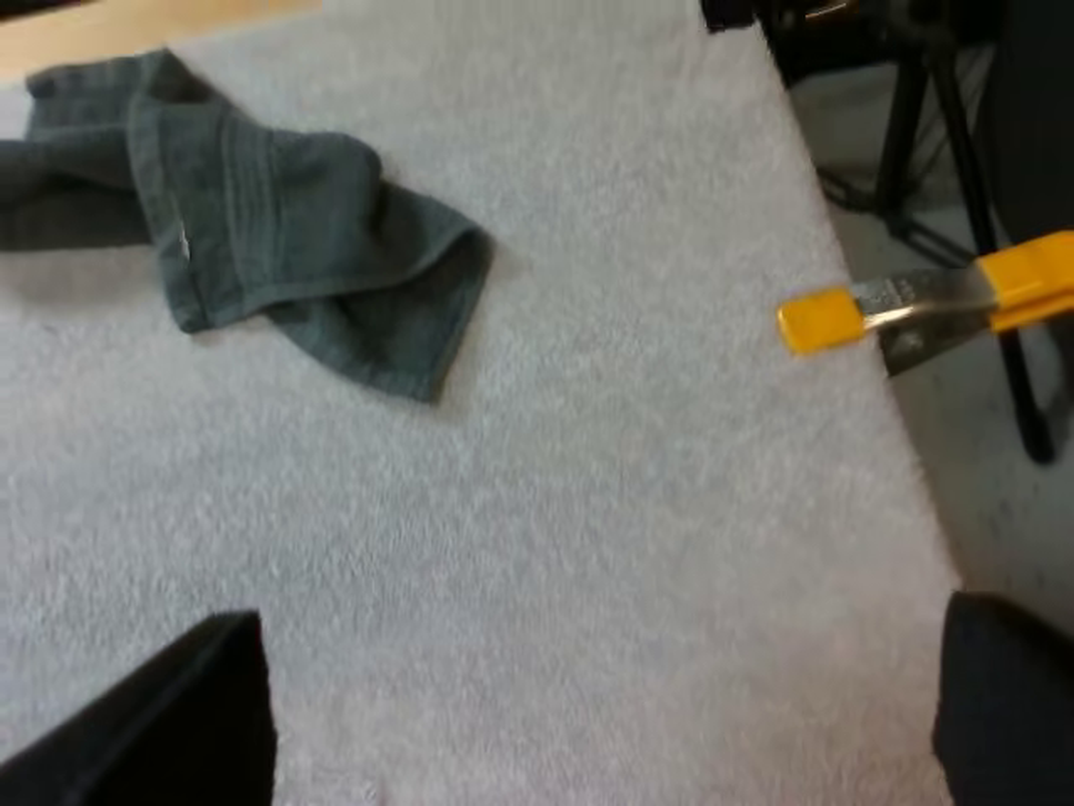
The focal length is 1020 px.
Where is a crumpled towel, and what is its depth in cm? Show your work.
Location: (254, 219)
Edges: (190, 333), (280, 130)
Apparent size = sqrt((280 - 190)^2 + (333 - 130)^2) = 222 px
Physical size: about 10.5 cm
Distance = focal length * physical size / apparent size = 1020 * 10.5 / 222 = 48.2 cm
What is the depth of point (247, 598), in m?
0.427
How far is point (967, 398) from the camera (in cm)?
109.6
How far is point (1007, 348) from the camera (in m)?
1.043
